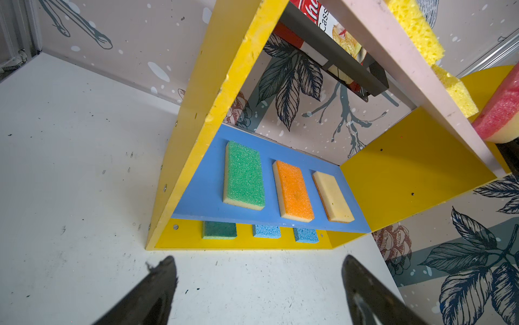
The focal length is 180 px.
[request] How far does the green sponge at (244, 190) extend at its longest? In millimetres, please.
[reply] around 114 millimetres
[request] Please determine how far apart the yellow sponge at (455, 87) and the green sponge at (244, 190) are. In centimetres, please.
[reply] around 27 centimetres
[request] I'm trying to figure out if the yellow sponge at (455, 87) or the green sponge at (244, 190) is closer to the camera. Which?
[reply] the yellow sponge
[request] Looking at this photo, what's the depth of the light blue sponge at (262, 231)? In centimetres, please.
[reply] around 44 centimetres
